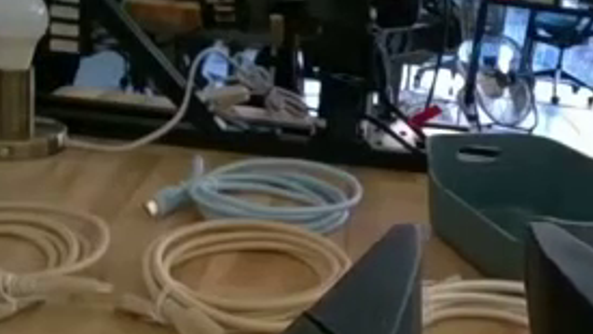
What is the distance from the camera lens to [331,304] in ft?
0.264

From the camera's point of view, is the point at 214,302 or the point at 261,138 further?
the point at 261,138

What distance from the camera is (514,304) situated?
474mm

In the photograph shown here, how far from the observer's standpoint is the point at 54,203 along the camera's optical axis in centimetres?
60.9

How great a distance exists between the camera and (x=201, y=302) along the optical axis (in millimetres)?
479

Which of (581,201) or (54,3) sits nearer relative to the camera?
(581,201)

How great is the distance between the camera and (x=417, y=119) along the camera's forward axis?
0.795 m

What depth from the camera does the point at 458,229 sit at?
1.866 feet

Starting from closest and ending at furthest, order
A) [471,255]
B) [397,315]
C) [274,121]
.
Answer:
1. [397,315]
2. [471,255]
3. [274,121]

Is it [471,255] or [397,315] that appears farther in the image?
[471,255]

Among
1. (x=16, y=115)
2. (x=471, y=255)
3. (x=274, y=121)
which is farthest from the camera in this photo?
(x=274, y=121)

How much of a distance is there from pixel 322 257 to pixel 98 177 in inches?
9.16

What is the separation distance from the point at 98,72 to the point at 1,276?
17.30 inches

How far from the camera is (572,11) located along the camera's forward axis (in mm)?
3506

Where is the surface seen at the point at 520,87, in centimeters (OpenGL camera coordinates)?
(121.5, 43.3, -369.9)

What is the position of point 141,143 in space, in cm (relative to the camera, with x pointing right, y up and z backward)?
(-15.0, 2.4, -73.6)

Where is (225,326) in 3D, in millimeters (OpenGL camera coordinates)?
(-42, -100, -460)

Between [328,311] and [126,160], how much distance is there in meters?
0.653

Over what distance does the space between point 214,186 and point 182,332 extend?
0.207 metres

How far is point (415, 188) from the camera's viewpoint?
707 millimetres

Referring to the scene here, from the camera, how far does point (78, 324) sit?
1.479 ft

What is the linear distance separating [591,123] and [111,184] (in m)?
3.504

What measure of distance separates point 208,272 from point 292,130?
29.7cm
